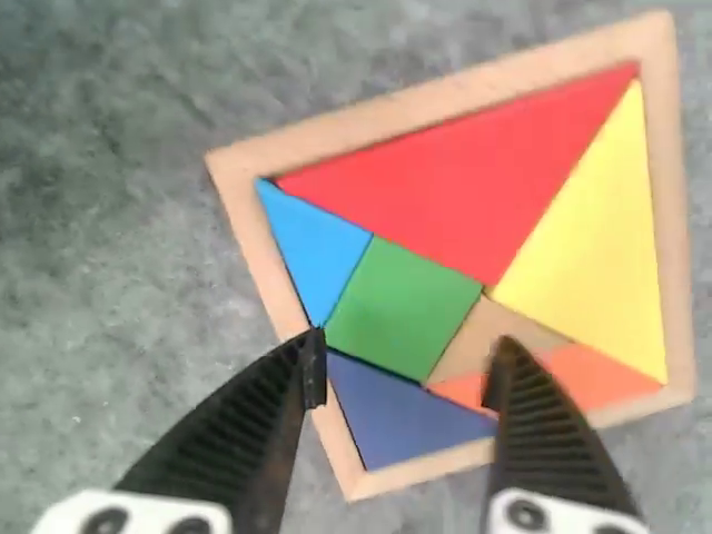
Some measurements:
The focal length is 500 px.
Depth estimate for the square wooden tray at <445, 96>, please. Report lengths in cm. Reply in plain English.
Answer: It's 12.7 centimeters away.
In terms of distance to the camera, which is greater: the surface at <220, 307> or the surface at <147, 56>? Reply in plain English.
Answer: the surface at <220, 307>
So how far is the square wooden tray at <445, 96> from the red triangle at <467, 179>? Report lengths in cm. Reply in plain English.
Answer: Just about 2.2 centimeters.
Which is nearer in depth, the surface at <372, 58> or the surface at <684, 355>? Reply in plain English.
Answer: The nearer one is the surface at <372, 58>.
